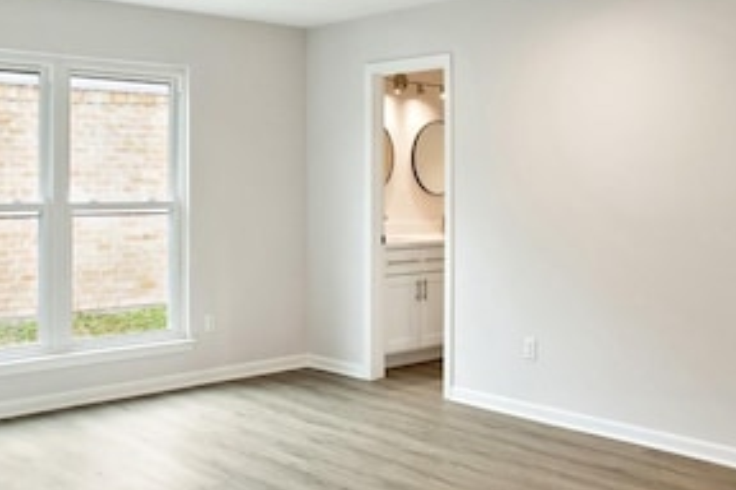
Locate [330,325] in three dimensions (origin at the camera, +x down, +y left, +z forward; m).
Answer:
(0.61, 0.29, 6.78)

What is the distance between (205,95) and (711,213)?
130 inches

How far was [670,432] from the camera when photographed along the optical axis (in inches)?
196

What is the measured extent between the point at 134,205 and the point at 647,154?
3151 mm

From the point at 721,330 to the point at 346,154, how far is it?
2864 millimetres

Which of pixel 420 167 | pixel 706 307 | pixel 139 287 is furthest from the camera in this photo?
pixel 420 167

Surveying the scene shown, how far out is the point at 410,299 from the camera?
6930mm

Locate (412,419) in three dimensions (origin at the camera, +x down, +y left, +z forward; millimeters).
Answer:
(1046, -253, 5437)

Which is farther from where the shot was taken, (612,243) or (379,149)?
(379,149)

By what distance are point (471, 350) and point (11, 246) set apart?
296 cm

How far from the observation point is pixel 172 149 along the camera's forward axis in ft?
20.1

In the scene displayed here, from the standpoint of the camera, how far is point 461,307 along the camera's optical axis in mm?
5924

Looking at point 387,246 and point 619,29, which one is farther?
point 387,246

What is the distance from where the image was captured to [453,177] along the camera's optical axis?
19.4 feet

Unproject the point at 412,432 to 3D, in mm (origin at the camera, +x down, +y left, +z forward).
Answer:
(1065, -240, 5160)

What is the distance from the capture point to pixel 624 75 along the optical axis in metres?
5.12

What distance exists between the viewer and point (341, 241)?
666 cm

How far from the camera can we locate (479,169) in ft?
19.0

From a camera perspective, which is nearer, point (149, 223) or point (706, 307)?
point (706, 307)

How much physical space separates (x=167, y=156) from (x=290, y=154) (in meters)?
1.03

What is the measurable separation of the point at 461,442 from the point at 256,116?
9.36ft

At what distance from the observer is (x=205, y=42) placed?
6199 mm

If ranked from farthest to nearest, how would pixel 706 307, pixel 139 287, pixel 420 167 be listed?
pixel 420 167
pixel 139 287
pixel 706 307
